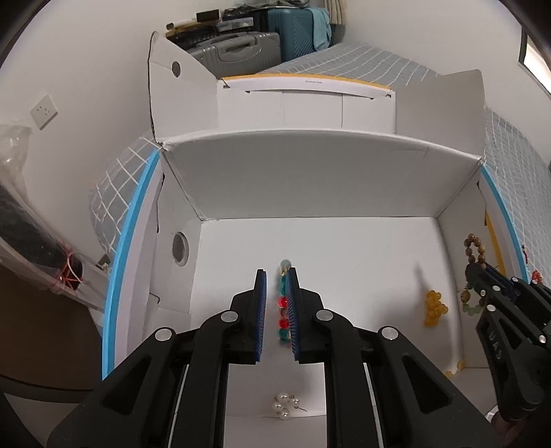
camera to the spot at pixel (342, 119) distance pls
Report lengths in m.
I'd estimate 0.336 metres.
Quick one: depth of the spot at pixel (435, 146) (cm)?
That's 14.3 centimetres.
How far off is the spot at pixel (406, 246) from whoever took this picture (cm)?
It's about 22.1 centimetres away.
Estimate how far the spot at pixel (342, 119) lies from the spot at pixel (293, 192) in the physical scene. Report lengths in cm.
Straight line: 23.2 centimetres.
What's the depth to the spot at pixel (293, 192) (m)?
Its depth is about 0.206 metres.
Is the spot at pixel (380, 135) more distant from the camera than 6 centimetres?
yep
